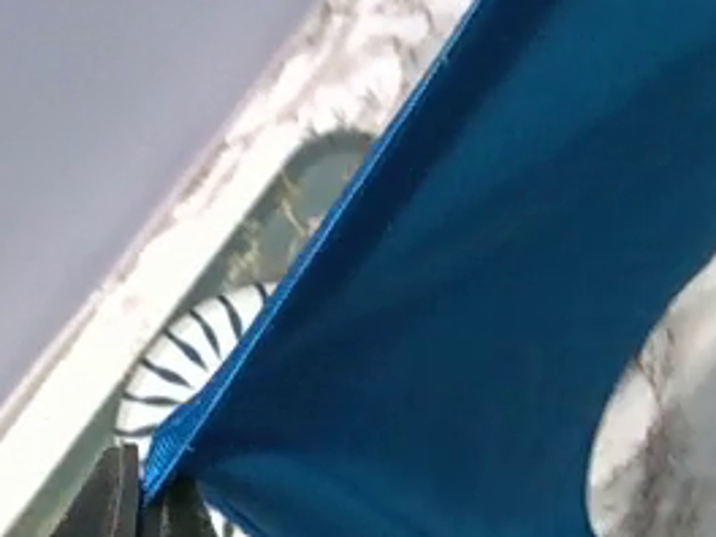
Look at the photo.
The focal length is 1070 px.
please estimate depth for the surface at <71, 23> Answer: 77.5 cm
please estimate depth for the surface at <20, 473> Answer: 78.0 cm
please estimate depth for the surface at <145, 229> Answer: 88.0 cm
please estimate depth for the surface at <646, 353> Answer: 67.3 cm
